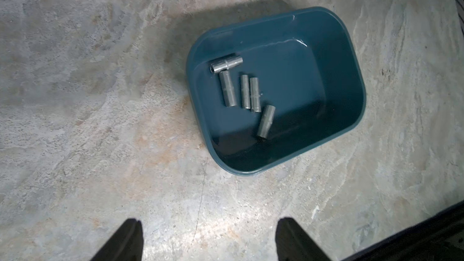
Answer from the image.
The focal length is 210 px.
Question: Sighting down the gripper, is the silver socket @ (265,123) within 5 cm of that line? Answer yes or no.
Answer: no

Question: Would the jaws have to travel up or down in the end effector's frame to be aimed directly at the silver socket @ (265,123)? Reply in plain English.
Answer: To aim directly at the silver socket @ (265,123), the end effector must shift, in its own frame, down.

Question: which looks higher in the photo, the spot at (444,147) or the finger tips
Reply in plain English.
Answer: The spot at (444,147) is higher in the photo.

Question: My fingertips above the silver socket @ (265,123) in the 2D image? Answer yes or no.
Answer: No.

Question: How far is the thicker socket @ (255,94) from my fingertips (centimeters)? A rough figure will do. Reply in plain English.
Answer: Straight-line range from the fingertips to the thicker socket @ (255,94): 23 cm.

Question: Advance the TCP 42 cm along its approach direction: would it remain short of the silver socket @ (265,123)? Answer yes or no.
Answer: no

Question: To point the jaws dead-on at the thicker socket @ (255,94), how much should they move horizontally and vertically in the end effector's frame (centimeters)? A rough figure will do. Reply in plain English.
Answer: To line the gripper up with the thicker socket @ (255,94) in its own frame, it should move 7 cm right and 3 cm down.

